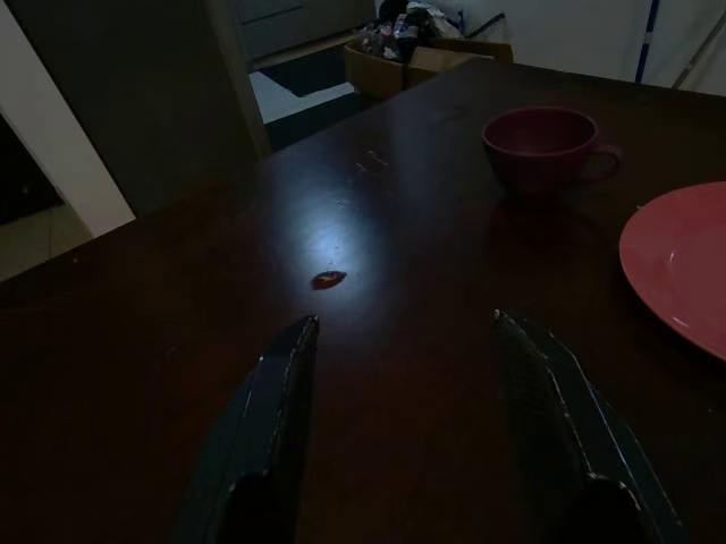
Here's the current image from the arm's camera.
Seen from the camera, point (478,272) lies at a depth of 37.8 centimeters.
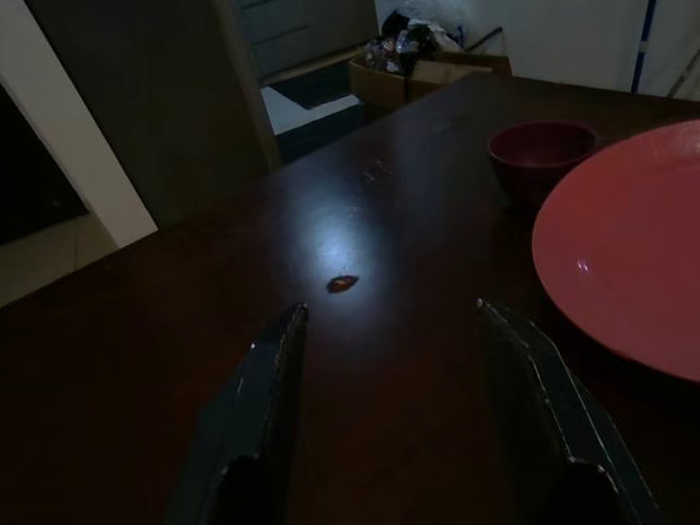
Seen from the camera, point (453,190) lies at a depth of 50.1 centimeters.
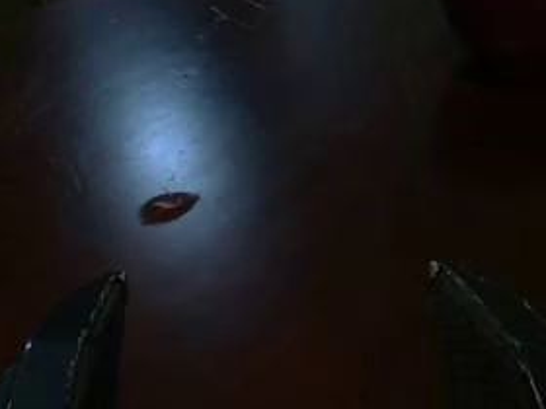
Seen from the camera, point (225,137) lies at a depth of 44.4 centimeters.
